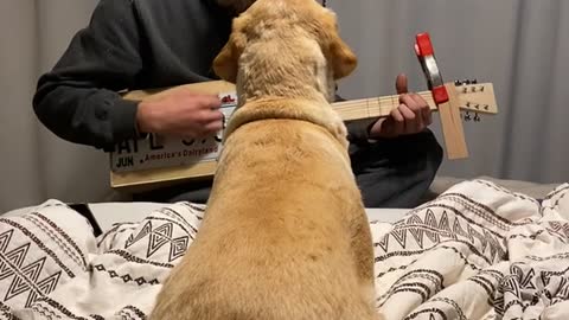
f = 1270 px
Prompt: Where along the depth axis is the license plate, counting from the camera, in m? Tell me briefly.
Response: Around 2.77m.

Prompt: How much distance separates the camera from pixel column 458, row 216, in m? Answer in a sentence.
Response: Pixel column 458, row 216 sits about 2.48m away.

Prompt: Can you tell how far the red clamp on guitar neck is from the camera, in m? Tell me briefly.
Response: Around 2.71m.

